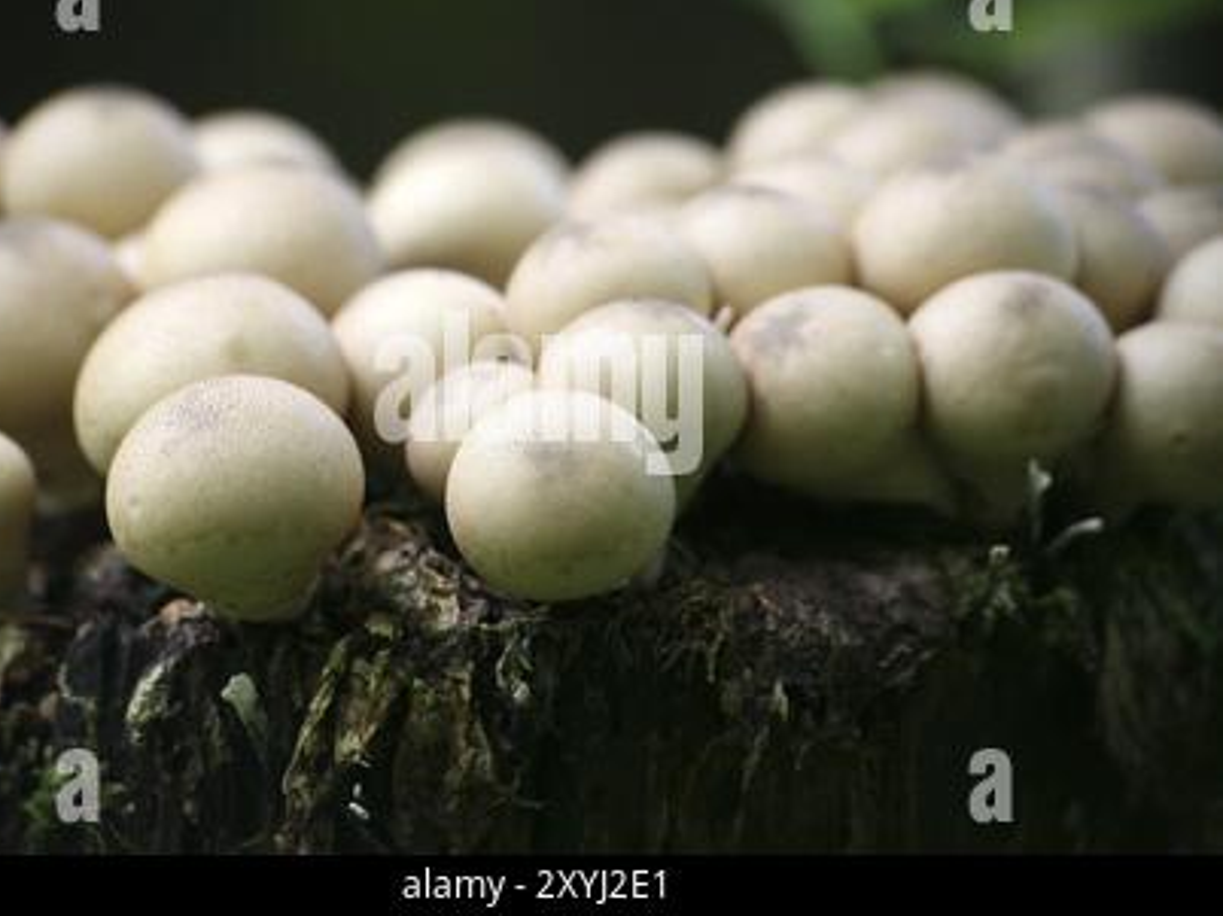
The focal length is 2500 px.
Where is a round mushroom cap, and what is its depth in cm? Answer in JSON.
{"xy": [202, 351], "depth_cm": 26.0}
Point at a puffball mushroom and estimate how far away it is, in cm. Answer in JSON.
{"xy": [10, 333], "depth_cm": 27.5}
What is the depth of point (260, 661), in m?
0.258
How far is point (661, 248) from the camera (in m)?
0.270
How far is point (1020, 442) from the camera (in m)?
0.264
